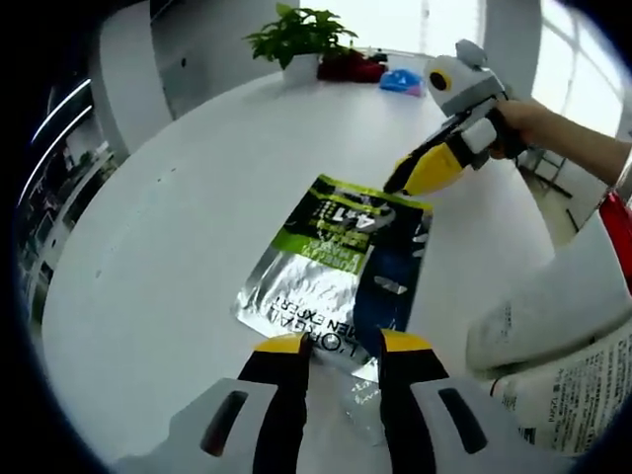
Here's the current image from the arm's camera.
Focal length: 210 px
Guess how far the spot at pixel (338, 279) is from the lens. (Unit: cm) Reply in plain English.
Somewhere near 14.8 cm.
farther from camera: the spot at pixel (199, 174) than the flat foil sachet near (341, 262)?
yes
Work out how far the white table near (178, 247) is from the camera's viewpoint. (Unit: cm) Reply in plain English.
Maybe 17.1 cm.
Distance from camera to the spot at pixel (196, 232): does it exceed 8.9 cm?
yes
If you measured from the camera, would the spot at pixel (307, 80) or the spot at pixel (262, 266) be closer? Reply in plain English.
The spot at pixel (262, 266), by the look of it.
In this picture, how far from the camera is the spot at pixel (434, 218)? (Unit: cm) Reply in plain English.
The spot at pixel (434, 218) sits about 18.0 cm away.
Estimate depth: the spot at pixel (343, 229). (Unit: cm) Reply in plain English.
Maybe 17.5 cm.
